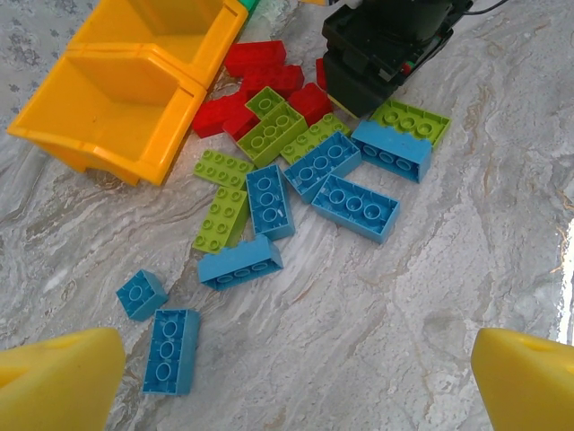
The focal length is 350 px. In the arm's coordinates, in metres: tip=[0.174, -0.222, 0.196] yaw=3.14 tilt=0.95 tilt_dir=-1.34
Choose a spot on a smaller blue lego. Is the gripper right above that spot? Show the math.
Smaller blue lego: at (142, 295)
Going straight down, the gripper lands at: (377, 376)
Error right in the picture ≈ -0.192 m
Error up in the picture ≈ 0.064 m
Picture right, in the arm's axes = (cos(yaw), sin(yaw)) = (cos(3.14), sin(3.14)) = (-1.000, 0.002)
Picture up, in the arm's axes = (-sin(yaw), cos(yaw)) = (-0.002, -1.000)
Move = error right × picture right + error up × picture up = -0.192 × (-1.000, 0.002) + 0.064 × (-0.002, -1.000) = (0.192, -0.064) m
New position = tip + move = (0.174, -0.222) + (0.192, -0.064) = (0.366, -0.286) m
Distance to move = √(0.192² + (-0.064)²) = 0.202 m
Lined up (within 0.02 m)? 0.202 ≥ 0.02, so no
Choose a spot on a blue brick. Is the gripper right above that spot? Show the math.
Blue brick: at (176, 327)
Going straight down, the gripper lands at: (377, 376)
Error right in the picture ≈ -0.152 m
Error up in the picture ≈ 0.036 m
Picture right, in the arm's axes = (cos(yaw), sin(yaw)) = (cos(3.14), sin(3.14)) = (-1.000, 0.002)
Picture up, in the arm's axes = (-sin(yaw), cos(yaw)) = (-0.002, -1.000)
Move = error right × picture right + error up × picture up = -0.152 × (-1.000, 0.002) + 0.036 × (-0.002, -1.000) = (0.152, -0.036) m
New position = tip + move = (0.174, -0.222) + (0.152, -0.036) = (0.326, -0.258) m
Distance to move = √(0.152² + (-0.036)²) = 0.156 m
Lined up (within 0.02 m)? 0.156 ≥ 0.02, so no
